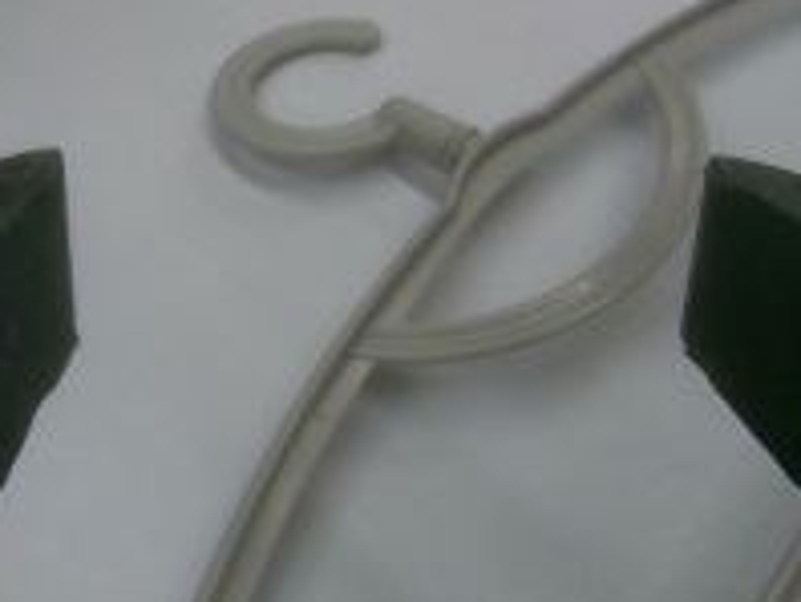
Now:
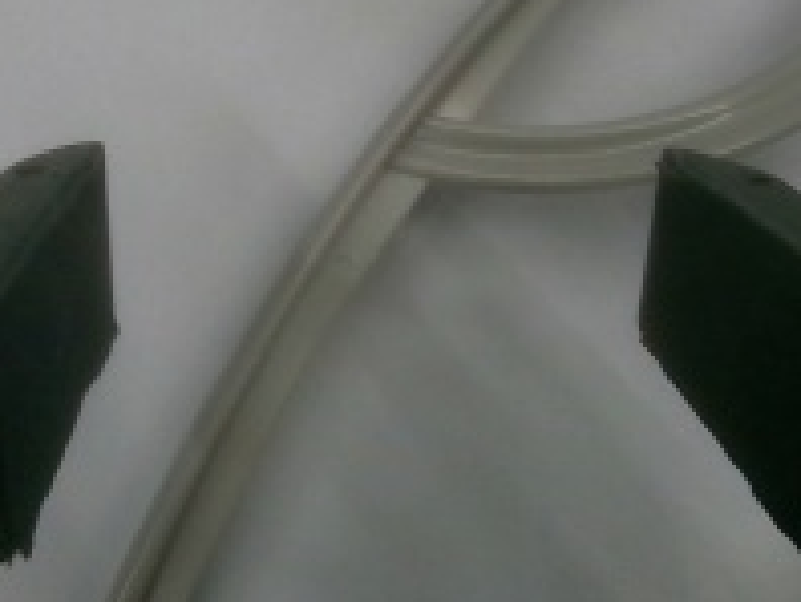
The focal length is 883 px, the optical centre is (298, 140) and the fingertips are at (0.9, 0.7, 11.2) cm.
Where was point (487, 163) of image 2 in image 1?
[419, 346]
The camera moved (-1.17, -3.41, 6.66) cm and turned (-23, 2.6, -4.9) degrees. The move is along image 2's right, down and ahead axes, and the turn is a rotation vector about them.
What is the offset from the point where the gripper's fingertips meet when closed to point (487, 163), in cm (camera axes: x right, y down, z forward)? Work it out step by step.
Match in image 1: (419, 346)
Lens distortion: small
Corrected for the turn = (419, 346) rotated by (23, -2.6, 4.9) degrees = (374, -6)
Disparity in y = -6 - 163 = -169 px
Pixels from centre = -6 - 140 = -146 px
Depth = (focal length · move down - pixels from centre · move ahead) / disparity = (883 · (-3.41) - (-146) · 6.66) / (-169) = (-3011.03 - (-972.36)) / (-169) = -2038.67 / (-169) = 12.1 cm
Right of the camera = (x - centre x) · depth / focal length = (487 - 298) · 12.1 / 883 = 2.6 cm
Down from the camera = (y - centre y) · depth / focal length = (163 - 140) · 12.1 / 883 = 0.3 cm
From the fingertips = (right, down, depth) - fingertips = (2.6, 0.3, 12.1) - (0.9, 0.7, 11.2) = (1.7, -0.4, 0.9) cm
Between the fingers? maybe
